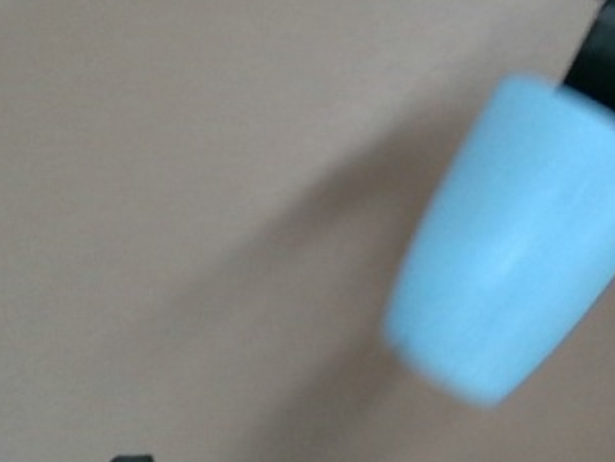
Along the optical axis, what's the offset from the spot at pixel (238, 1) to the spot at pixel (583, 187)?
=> -37.3 centimeters
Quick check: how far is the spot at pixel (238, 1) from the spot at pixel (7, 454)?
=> 38.5 centimeters
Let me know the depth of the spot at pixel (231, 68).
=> 66.0 centimeters
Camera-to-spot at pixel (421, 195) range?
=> 65.6 centimeters
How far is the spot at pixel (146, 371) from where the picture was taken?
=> 61.3 centimeters
